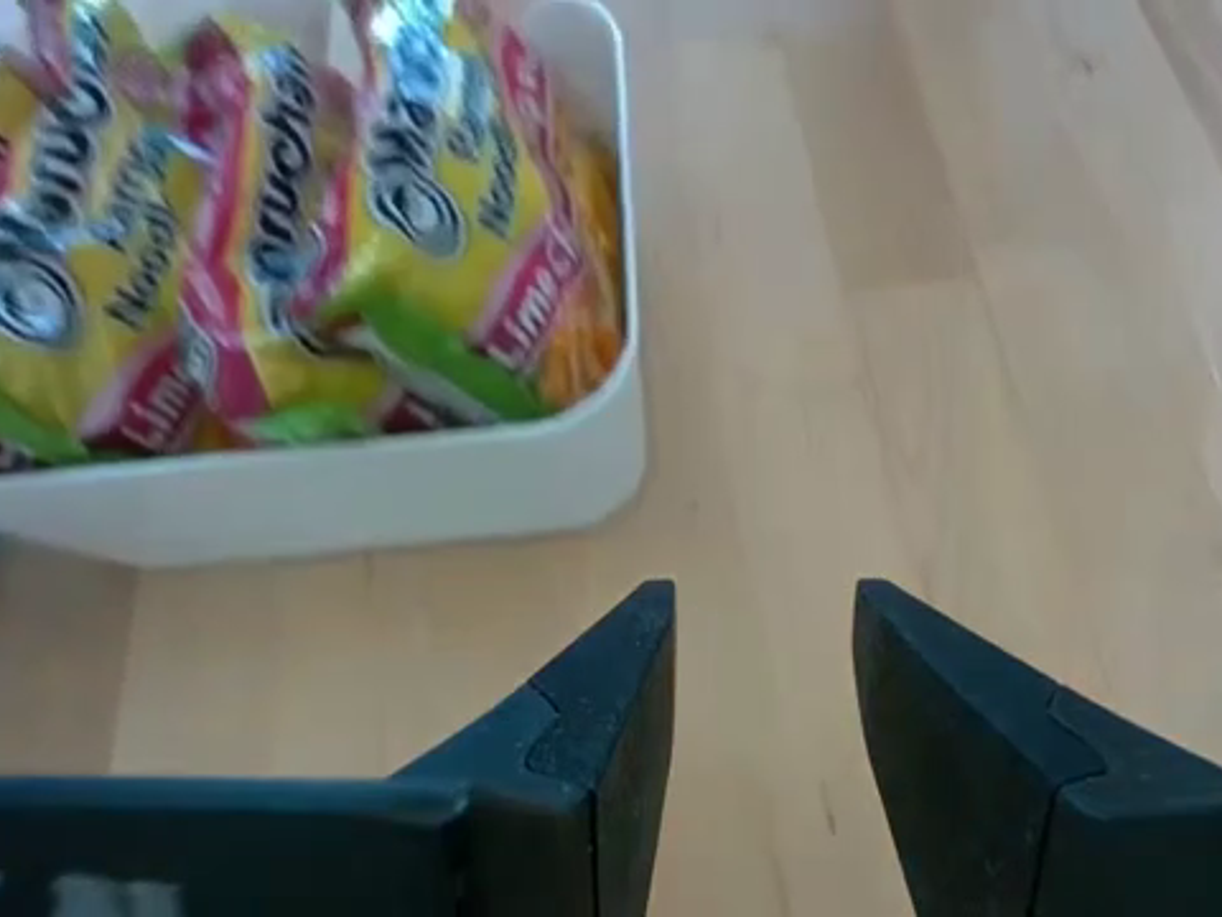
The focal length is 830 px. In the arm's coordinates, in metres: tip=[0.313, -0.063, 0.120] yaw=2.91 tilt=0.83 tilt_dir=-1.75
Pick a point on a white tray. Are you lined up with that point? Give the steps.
White tray: at (370, 485)
Spot straight below the gripper: (751, 756)
Offset right in the image ≈ -0.091 m
Offset up in the image ≈ 0.057 m
Image right, in the arm's axes = (cos(yaw), sin(yaw)) = (cos(2.91), sin(2.91)) = (-0.973, 0.230)
Image up, in the arm's axes = (-sin(yaw), cos(yaw)) = (-0.230, -0.973)
Move = offset right * image right + offset up * image up = -0.091 * (-0.973, 0.230) + 0.057 * (-0.230, -0.973) = (0.075, -0.076) m
Goal = tip + move = (0.313, -0.063) + (0.075, -0.076) = (0.388, -0.139) m
Length of the move = sqrt(0.075^2 + (-0.076)^2) = 0.107 m
Lined up (within 0.02 m)? 0.107 >= 0.02, so no
